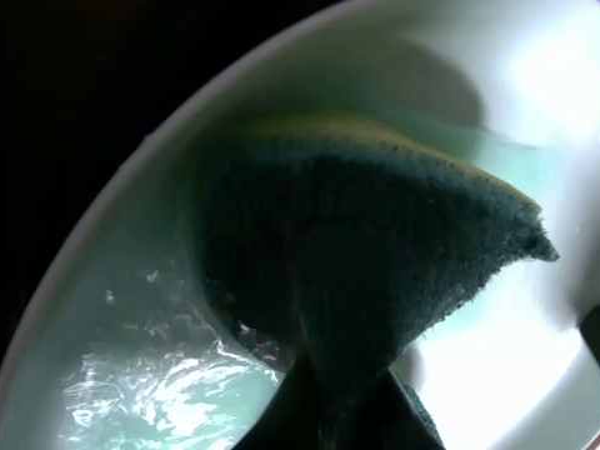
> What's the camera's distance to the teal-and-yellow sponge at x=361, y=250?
8 cm.
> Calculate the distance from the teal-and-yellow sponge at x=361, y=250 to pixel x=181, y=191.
4 cm.
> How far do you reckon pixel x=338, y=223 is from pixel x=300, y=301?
2 cm.
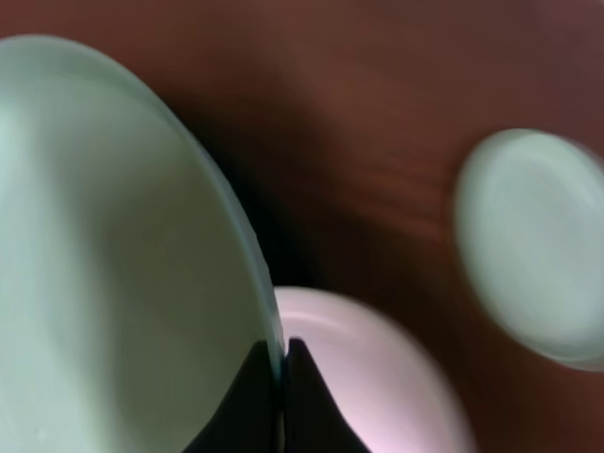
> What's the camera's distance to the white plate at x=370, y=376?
25 cm.
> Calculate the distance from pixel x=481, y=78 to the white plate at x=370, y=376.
30 cm.
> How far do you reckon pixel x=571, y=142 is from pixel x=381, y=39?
23 cm.
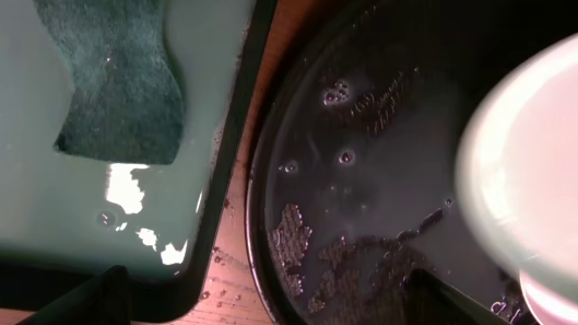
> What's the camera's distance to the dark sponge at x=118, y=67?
18 cm.
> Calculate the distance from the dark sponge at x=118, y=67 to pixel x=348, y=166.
16 cm.
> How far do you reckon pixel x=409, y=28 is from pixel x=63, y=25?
20 cm.
